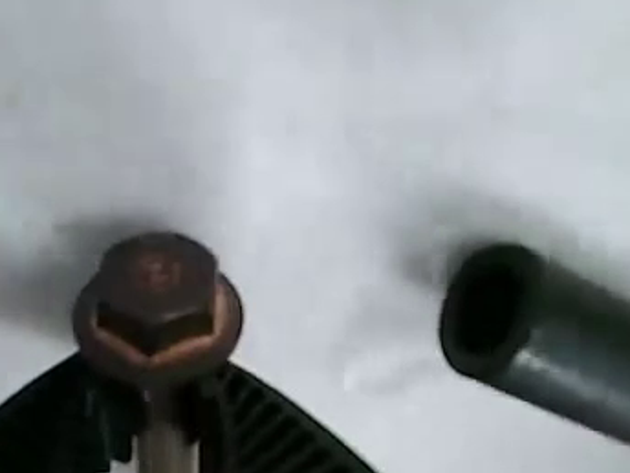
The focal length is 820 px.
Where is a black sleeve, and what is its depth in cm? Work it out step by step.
Pixel: (583, 352)
Edges: (554, 412), (614, 293)
Size in the image = √((614 - 554)² + (412 - 293)²) = 133 px
Actual size ≈ 2.1 cm
Distance from the camera = focal length × actual size / size in the image = 820 × 2.1 / 133 = 12.9 cm
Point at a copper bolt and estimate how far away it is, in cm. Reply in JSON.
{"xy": [158, 319], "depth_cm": 11.0}
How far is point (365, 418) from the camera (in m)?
0.158
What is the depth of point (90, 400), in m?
0.117
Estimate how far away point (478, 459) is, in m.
0.167
